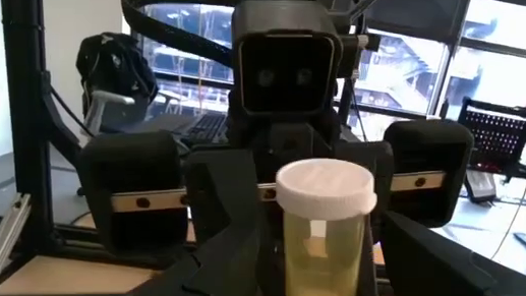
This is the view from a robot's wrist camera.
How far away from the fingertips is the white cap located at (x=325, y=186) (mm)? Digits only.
23
